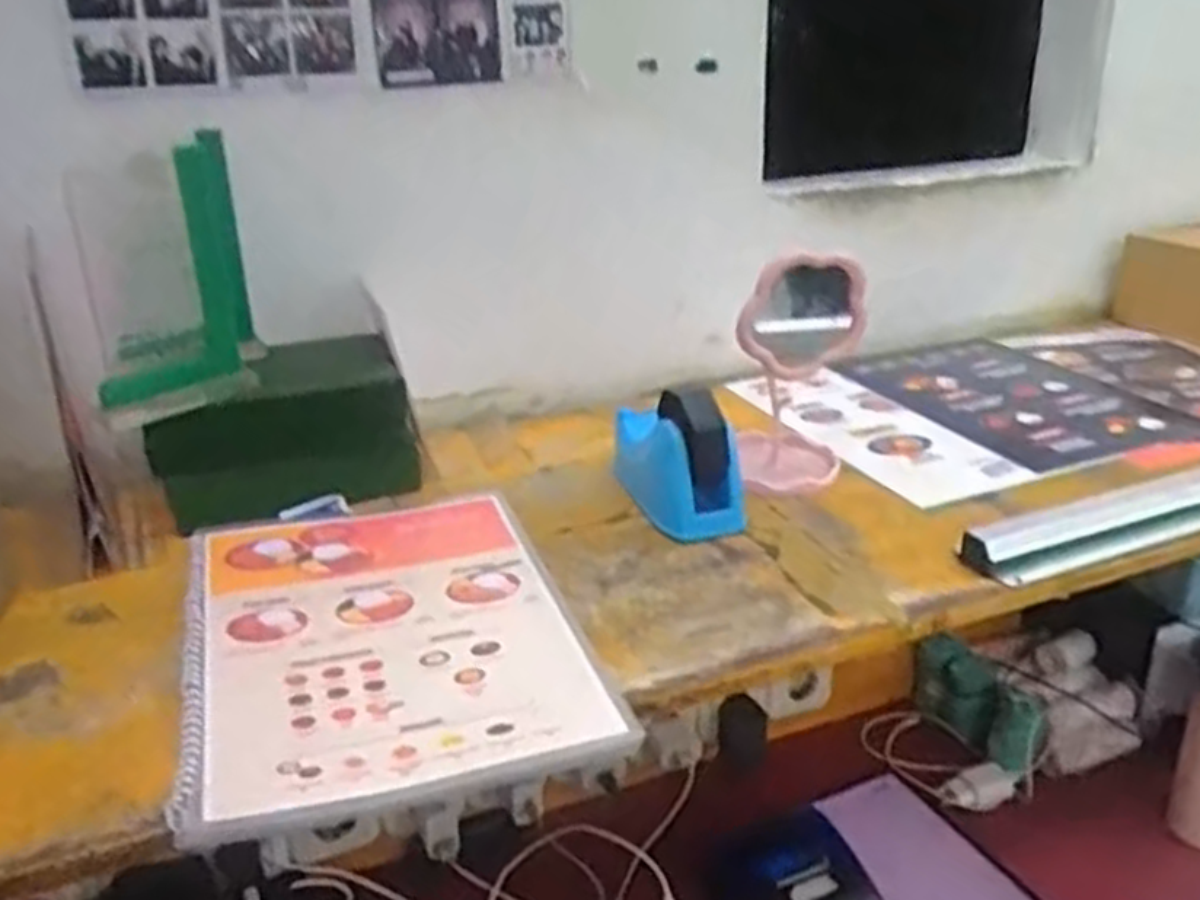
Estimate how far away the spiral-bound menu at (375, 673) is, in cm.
64.0
